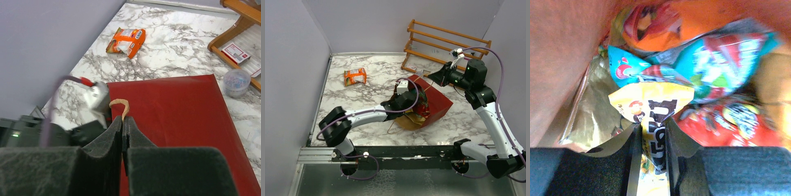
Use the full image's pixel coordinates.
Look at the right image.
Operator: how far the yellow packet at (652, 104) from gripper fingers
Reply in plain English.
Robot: The straight-line distance between the gripper tips and the yellow packet at (652, 104) is 3.7 centimetres.
